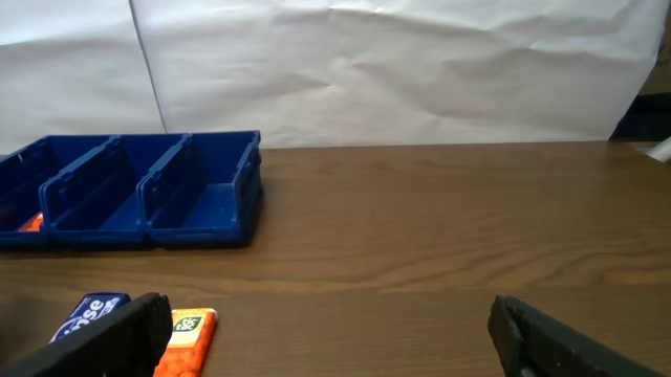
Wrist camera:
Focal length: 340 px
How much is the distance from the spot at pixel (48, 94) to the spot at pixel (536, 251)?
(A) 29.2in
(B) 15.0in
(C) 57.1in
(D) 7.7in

A

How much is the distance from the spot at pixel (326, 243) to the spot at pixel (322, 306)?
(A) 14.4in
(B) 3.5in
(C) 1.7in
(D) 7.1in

B

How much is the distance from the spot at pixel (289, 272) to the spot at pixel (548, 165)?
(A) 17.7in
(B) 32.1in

A

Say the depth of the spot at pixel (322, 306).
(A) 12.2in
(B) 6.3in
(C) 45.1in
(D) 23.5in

A

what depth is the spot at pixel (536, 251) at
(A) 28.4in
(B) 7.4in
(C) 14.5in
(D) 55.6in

C

